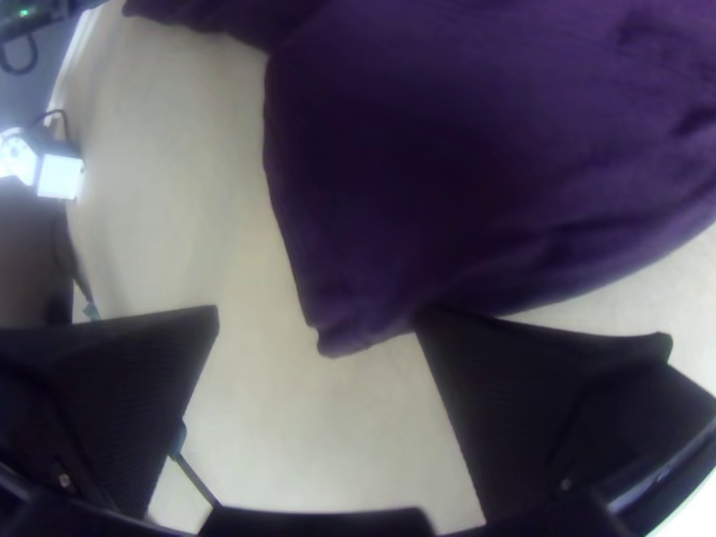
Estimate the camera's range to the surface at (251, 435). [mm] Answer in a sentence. The surface at (251, 435) lies at roughly 171 mm from the camera.
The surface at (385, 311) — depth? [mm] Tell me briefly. The surface at (385, 311) is at a depth of 120 mm.
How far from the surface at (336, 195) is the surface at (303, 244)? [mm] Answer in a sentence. A straight line from the surface at (303, 244) to the surface at (336, 195) would be 27 mm long.
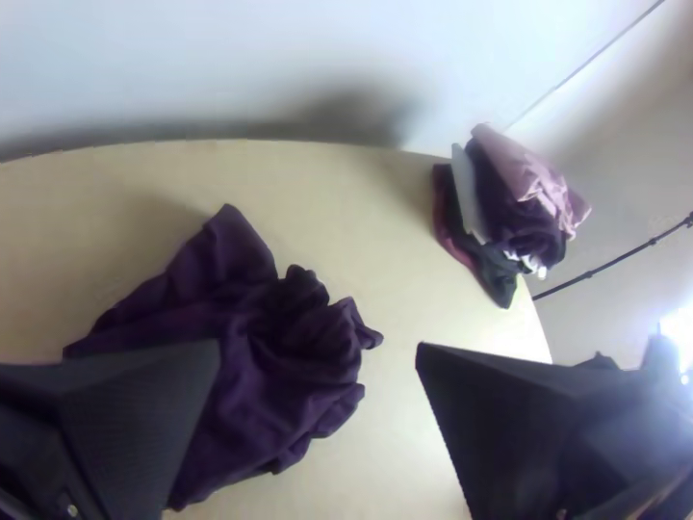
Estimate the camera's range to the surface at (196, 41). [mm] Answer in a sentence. The surface at (196, 41) lies at roughly 350 mm from the camera.
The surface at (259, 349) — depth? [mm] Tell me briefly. The surface at (259, 349) is at a depth of 277 mm.
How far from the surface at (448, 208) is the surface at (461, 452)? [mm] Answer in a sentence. A straight line from the surface at (461, 452) to the surface at (448, 208) would be 537 mm long.
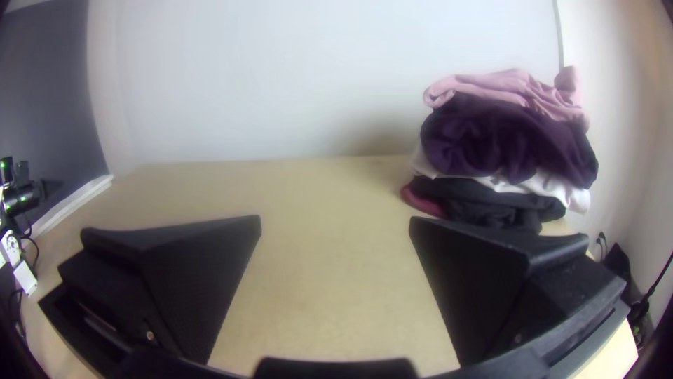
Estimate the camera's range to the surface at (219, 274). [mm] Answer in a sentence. The surface at (219, 274) lies at roughly 70 mm from the camera.
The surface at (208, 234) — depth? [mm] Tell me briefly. The surface at (208, 234) is at a depth of 67 mm.
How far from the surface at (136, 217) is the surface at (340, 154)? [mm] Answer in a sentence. A straight line from the surface at (340, 154) to the surface at (136, 217) would be 585 mm long.
